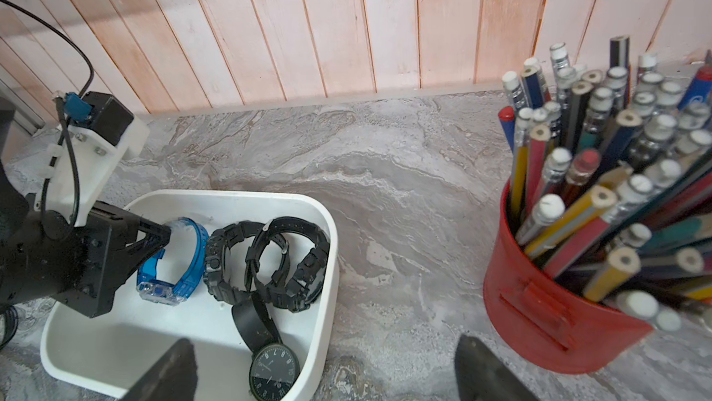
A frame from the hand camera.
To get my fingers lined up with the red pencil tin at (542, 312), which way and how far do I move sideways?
right 12 centimetres
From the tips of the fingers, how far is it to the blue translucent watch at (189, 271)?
26 centimetres
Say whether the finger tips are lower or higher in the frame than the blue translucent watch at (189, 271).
lower
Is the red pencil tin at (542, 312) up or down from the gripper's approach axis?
down
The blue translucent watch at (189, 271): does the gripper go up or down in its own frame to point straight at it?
down
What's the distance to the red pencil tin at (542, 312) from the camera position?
18 centimetres
